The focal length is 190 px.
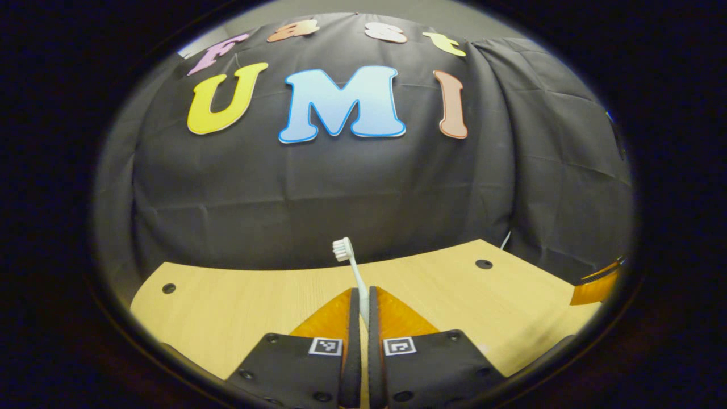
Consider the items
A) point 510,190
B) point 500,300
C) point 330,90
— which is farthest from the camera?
point 510,190

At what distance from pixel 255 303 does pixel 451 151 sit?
0.853 meters

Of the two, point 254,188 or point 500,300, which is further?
point 254,188

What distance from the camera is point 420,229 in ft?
2.255

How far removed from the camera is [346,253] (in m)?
0.172

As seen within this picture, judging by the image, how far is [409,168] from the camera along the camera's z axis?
2.049 ft

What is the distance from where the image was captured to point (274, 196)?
0.542 metres

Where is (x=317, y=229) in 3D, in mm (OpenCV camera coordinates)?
(-157, 86, 592)

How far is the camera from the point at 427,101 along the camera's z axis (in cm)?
56.7

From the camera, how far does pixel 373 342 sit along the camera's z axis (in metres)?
0.062

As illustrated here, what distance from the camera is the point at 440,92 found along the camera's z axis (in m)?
0.565

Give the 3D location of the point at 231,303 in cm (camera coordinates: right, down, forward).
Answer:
(-29.3, 24.3, 25.8)

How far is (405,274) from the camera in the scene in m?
0.437

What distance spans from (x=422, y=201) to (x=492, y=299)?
470 millimetres

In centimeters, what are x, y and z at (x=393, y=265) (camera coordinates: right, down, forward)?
(8.4, 19.0, 48.3)

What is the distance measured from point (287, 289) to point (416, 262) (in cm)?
36.3

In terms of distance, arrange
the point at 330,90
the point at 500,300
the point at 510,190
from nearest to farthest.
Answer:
1. the point at 500,300
2. the point at 330,90
3. the point at 510,190

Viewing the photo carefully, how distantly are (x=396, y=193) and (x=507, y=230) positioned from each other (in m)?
0.752

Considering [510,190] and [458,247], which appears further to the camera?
[510,190]

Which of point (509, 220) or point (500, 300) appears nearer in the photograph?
point (500, 300)

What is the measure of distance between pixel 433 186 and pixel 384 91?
0.462 metres

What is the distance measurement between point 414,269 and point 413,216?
266mm

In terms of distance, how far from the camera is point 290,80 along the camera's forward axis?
0.458 meters
